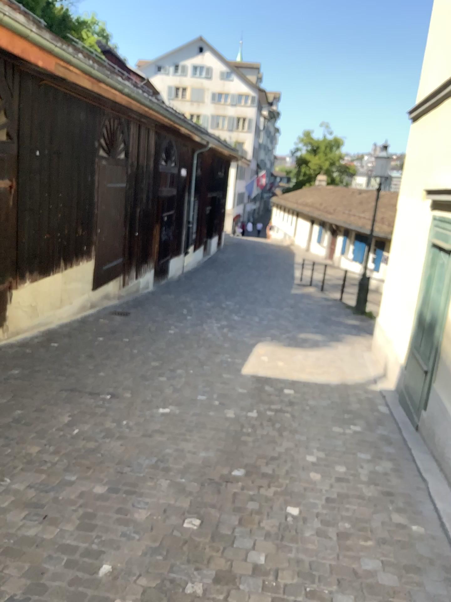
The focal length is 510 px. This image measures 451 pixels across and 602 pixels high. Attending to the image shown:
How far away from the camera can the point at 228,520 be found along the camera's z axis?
2.80m

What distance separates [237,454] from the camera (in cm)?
373

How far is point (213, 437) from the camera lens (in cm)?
402

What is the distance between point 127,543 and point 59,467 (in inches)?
37.6

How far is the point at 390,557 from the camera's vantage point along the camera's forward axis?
2576mm

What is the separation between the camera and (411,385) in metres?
4.80

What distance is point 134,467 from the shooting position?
3.34 meters

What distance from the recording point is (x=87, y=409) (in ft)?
14.3

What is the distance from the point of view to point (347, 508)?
306 cm

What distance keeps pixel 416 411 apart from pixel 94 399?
291cm

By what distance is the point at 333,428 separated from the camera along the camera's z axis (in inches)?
174

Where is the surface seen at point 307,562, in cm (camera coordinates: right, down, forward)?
(40, 128, 247)

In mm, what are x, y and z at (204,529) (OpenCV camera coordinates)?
(-117, 1219, 2686)

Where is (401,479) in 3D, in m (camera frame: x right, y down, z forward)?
(1.21, 1.25, 3.50)

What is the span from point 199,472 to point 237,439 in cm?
70
